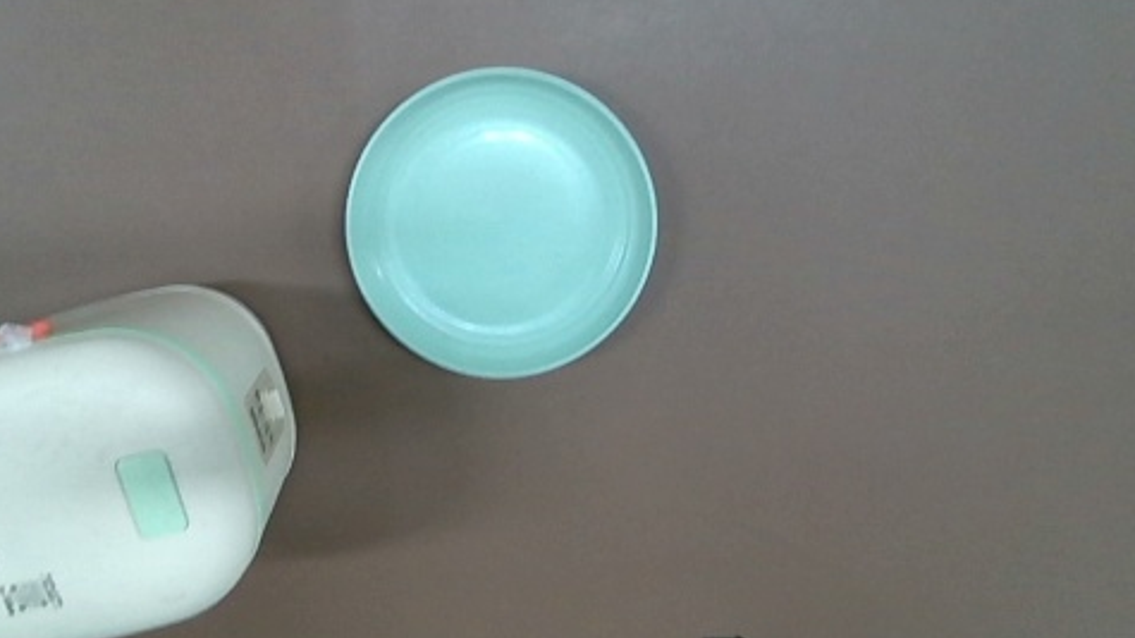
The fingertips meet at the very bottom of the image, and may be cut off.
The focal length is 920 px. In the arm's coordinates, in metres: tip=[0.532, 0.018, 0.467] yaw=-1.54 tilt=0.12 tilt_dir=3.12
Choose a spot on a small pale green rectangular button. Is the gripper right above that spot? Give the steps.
Small pale green rectangular button: pixel (146, 481)
Spot straight below the gripper: (486, 224)
Gap right in the image ≈ -0.169 m
Gap up in the image ≈ -0.099 m
Image right, in the arm's axes = (cos(yaw), sin(yaw)) = (cos(-1.54), sin(-1.54)) = (0.031, -1.000)
Image up, in the arm's axes = (-sin(yaw), cos(yaw)) = (1.000, 0.031)
Move = gap right × image right + gap up × image up = -0.169 × (0.031, -1.000) + (-0.099) × (1.000, 0.031) = (-0.104, 0.166) m
New position = tip + move = (0.532, 0.018) + (-0.104, 0.166) = (0.428, 0.184) m
Distance to move = √((-0.104)² + 0.166²) = 0.196 m
Lined up (within 0.02 m)? 0.196 ≥ 0.02, so no
